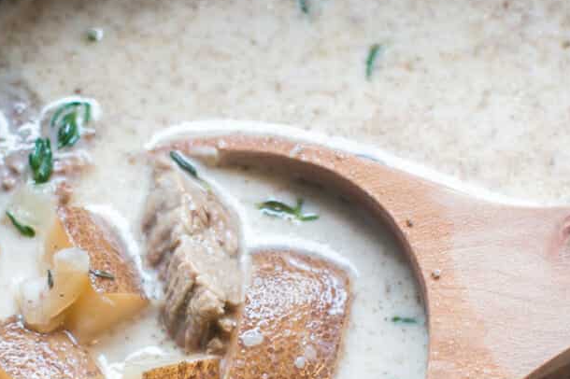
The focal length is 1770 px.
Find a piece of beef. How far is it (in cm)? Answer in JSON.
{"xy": [192, 258], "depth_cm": 26.0}
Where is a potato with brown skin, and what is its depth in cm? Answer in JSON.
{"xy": [287, 336], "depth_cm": 26.0}
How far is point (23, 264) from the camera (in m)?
0.275
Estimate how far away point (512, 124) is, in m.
0.279
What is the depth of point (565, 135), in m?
0.278
